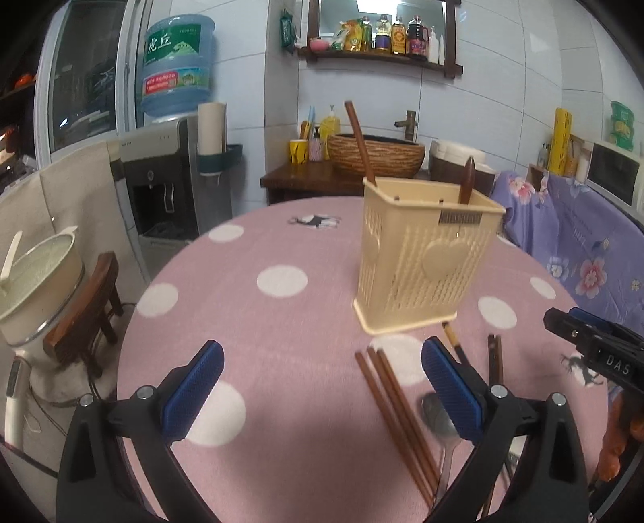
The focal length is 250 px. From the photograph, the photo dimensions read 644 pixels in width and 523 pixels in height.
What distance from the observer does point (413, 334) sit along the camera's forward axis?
263 mm

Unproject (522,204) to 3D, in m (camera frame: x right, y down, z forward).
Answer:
(0.693, -0.229, 0.625)

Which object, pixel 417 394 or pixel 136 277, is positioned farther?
pixel 136 277

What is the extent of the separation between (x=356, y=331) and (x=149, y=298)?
0.286 meters

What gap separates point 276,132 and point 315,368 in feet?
3.010

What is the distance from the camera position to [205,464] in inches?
5.34

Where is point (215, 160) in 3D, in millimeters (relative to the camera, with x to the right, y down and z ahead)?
(-325, -332, 645)

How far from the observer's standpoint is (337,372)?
0.224 m

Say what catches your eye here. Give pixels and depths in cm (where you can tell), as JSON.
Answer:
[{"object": "metal spoon", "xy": [441, 422], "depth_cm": 16.4}, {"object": "round table", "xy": [281, 321], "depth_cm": 27.7}, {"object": "cream plastic utensil holder", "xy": [422, 266], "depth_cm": 21.5}, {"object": "rice cooker", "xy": [36, 281]}, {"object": "wooden stool", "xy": [86, 318]}, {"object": "water dispenser", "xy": [173, 173]}]

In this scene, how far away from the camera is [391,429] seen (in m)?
0.172

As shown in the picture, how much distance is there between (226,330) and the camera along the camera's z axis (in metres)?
0.260

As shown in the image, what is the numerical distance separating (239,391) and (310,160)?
1.043 metres

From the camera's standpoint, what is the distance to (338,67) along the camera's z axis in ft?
2.868

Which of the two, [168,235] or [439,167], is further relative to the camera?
[168,235]

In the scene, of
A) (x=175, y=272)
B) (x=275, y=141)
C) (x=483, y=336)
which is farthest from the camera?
(x=275, y=141)

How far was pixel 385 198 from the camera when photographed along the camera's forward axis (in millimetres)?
179

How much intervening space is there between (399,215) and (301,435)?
0.193 m

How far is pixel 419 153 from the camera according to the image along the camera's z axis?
0.755 m
